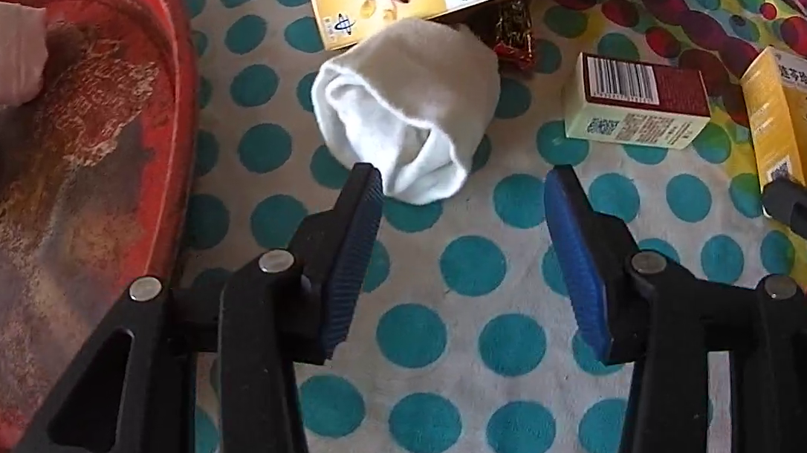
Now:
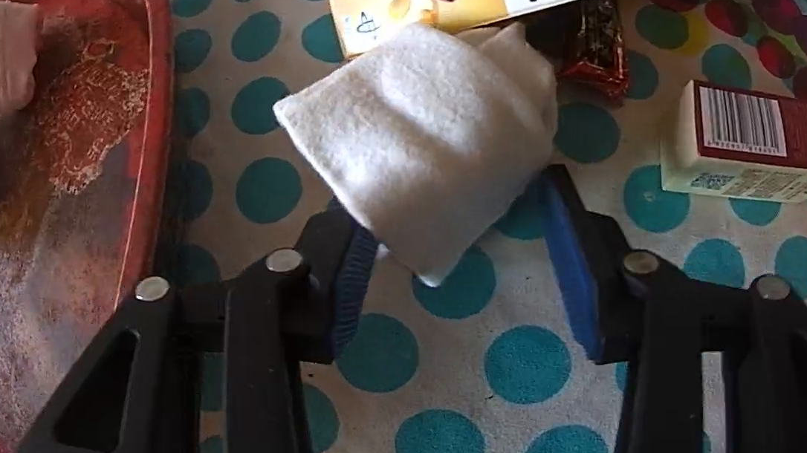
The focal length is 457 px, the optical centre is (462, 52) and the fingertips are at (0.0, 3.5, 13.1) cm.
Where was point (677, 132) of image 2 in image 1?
[574, 94]
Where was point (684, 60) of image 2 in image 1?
[583, 45]
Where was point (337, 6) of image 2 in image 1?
[319, 9]
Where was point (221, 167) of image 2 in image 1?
[224, 133]
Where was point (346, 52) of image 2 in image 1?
[326, 44]
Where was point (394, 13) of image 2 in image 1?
[364, 13]
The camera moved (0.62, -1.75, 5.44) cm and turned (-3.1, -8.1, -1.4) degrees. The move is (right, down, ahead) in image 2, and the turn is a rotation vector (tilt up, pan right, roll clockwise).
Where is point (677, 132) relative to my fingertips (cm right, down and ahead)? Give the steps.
In image 1: (574, 94)
Lens distortion: too large to triangulate
Estimated depth ≈ 13.6 cm
Right of the camera ≈ 7.0 cm
Down from the camera ≈ 2.6 cm
Offset = (right, down, depth) − fingertips = (7.0, 2.6, 13.6) − (0.0, 3.5, 13.1) = (7.0, -0.9, 0.5) cm
Would the fingertips close on that exact spot? no
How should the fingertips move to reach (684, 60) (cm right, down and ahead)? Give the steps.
In image 1: (583, 45)
Lens distortion: significant, but it mostly cancels in the depth
Corrected for the turn = (583, 45) rotated by (3.1, 8.1, 1.4) degrees = (656, 23)
Shift in y = 23 − 60 = -37 px
Pixels from centre = 23 − 52 = -29 px
Depth = (focal length × move down − pixels from centre × move ahead) ÷ shift = (457 × (-1.75) − (-29) × 5.44) ÷ (-37) = (-799.75 − (-157.76)) ÷ (-37) = -641.99 ÷ (-37) = 17.4 cm
Right of the camera ≈ 9.2 cm
Down from the camera ≈ 0.3 cm
Offset = (right, down, depth) − fingertips = (9.2, 0.3, 17.4) − (0.0, 3.5, 13.1) = (9.2, -3.2, 4.3) cm
Would the fingertips close on that exact spot? no
